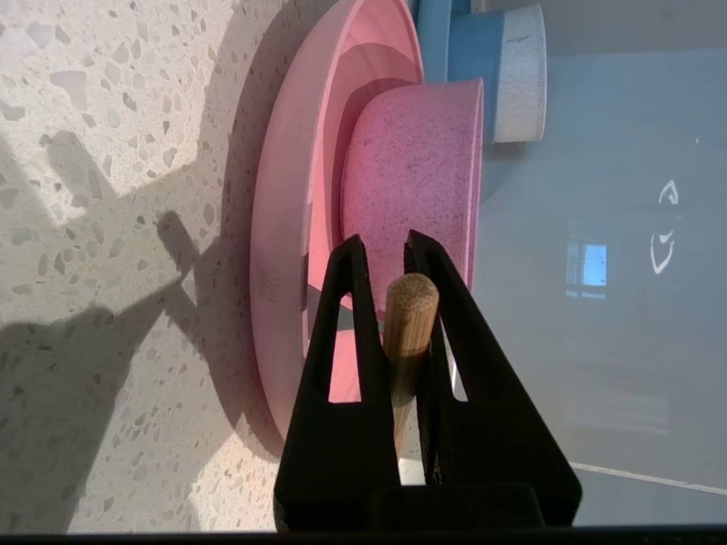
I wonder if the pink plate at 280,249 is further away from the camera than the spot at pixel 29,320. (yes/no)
Yes.
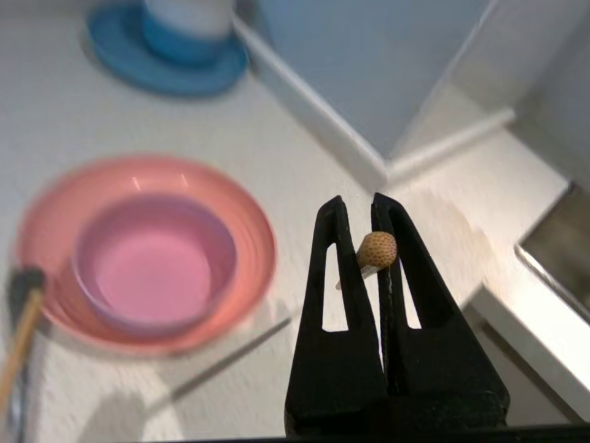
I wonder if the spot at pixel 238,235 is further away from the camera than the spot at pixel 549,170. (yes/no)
No.
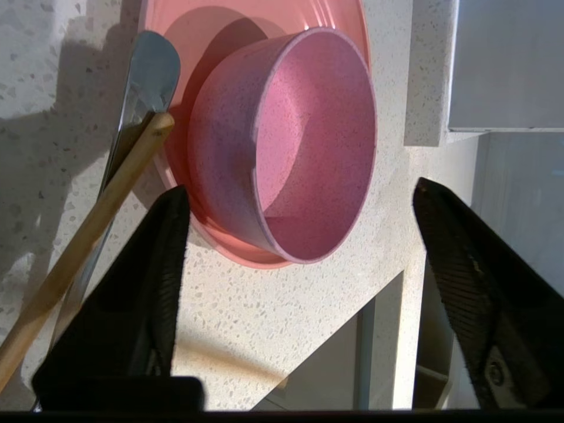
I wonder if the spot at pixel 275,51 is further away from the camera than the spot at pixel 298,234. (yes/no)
No.
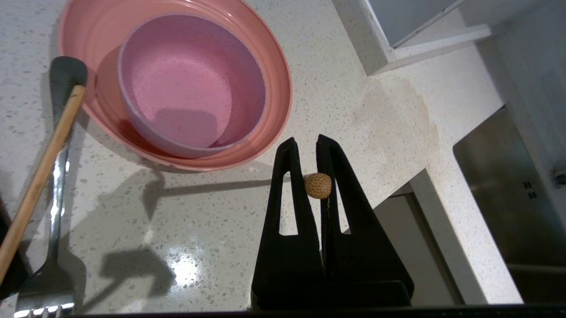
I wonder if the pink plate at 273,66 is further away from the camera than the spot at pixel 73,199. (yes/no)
Yes.
